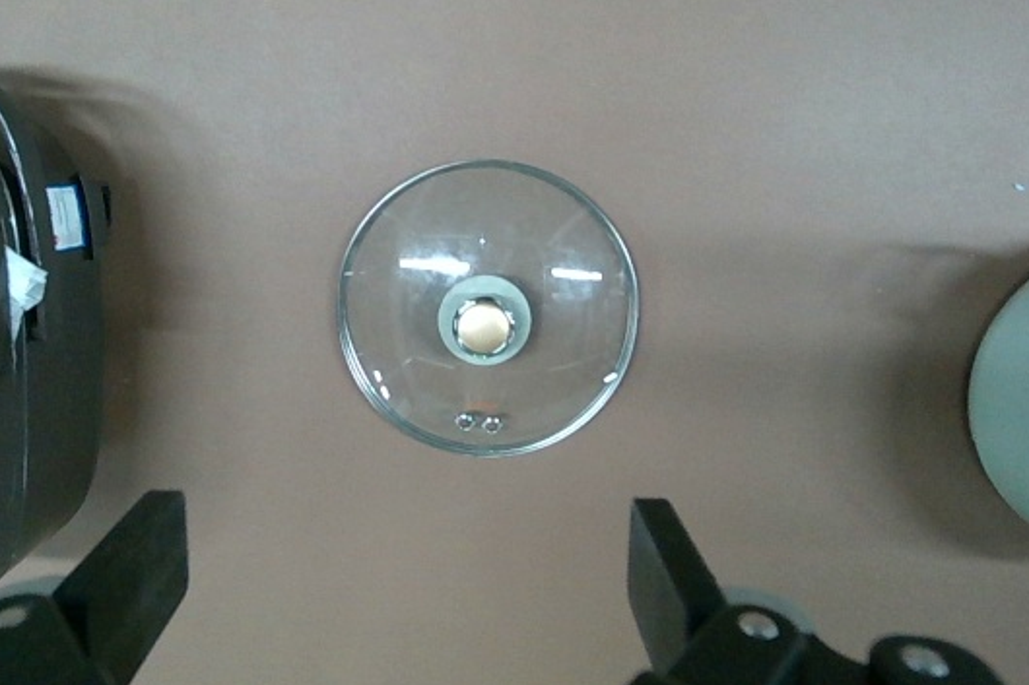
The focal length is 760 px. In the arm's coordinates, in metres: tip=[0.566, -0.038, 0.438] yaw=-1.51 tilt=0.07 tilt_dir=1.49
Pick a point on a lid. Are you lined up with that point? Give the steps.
Lid: pixel (492, 299)
Where the gripper would land: (480, 290)
Error right in the image ≈ 0.010 m
Error up in the image ≈ -0.007 m
Image right, in the arm's axes = (cos(yaw), sin(yaw)) = (cos(-1.51), sin(-1.51)) = (0.061, -0.998)
Image up, in the arm's axes = (-sin(yaw), cos(yaw)) = (0.998, 0.061)
Move = error right * image right + error up * image up = 0.010 * (0.061, -0.998) + (-0.007) * (0.998, 0.061) = (-0.006, -0.010) m
Goal = tip + move = (0.566, -0.038) + (-0.006, -0.010) = (0.560, -0.048) m
Distance to move = sqrt((-0.006)^2 + (-0.010)^2) = 0.012 m
Lined up (within 0.02 m)? 0.012 < 0.02, so yes
